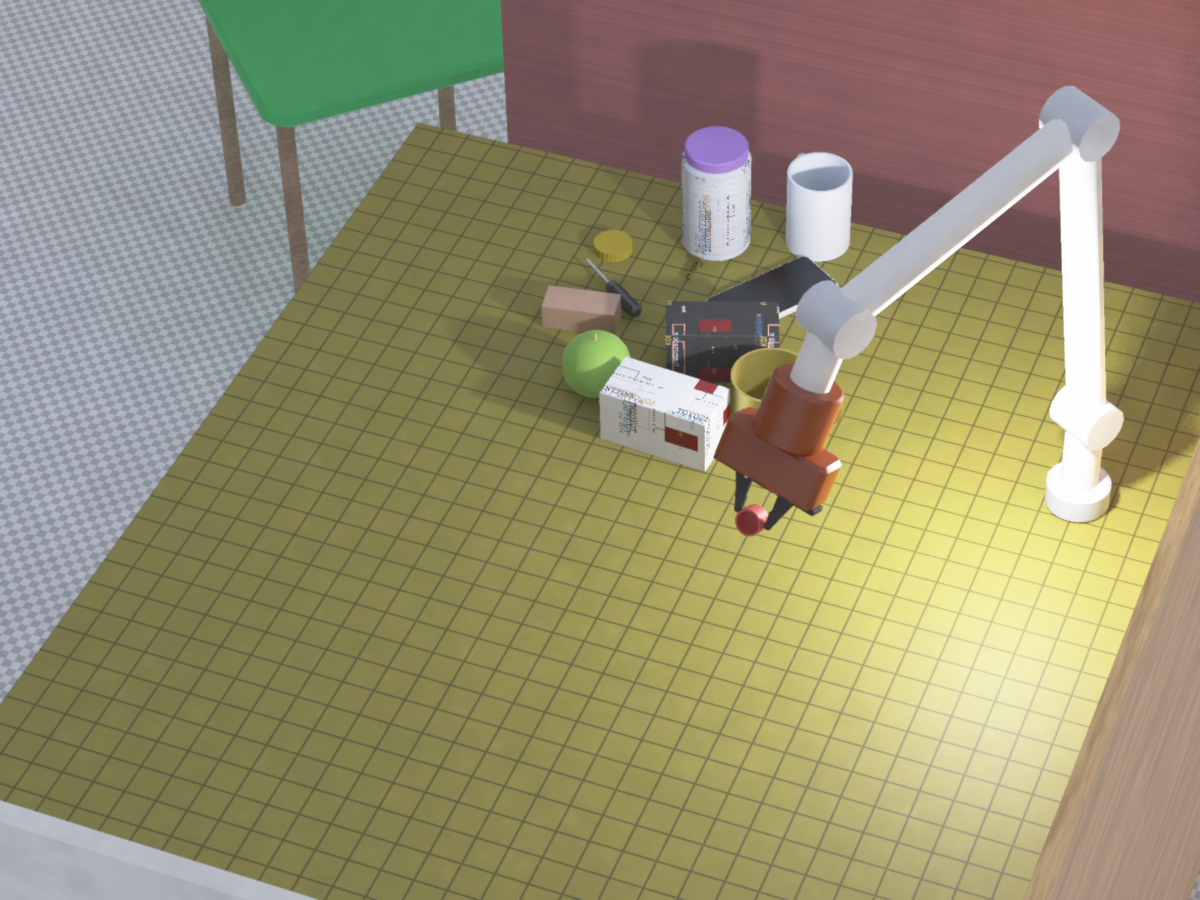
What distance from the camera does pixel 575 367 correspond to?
3.528 m

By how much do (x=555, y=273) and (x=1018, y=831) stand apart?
0.983m

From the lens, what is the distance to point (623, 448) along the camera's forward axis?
3.509 m

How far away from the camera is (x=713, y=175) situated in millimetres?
3651

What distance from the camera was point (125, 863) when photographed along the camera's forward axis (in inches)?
97.72

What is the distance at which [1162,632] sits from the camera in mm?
3033

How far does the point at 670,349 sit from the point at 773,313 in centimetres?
12.5

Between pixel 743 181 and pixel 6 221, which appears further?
pixel 6 221

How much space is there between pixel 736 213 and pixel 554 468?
1.378 feet

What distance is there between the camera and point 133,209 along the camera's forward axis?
528.4 centimetres

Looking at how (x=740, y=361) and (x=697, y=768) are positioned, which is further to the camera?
(x=740, y=361)

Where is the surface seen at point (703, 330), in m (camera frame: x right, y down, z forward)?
(0.117, -0.135, 3.544)

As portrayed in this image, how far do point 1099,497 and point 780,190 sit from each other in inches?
37.00

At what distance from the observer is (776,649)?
3.281 meters

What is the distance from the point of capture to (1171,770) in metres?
3.473

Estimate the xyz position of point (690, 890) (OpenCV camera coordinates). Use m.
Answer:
(0.088, 0.428, 3.051)

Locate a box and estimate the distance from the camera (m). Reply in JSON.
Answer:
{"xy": [717, 335], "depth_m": 3.537}
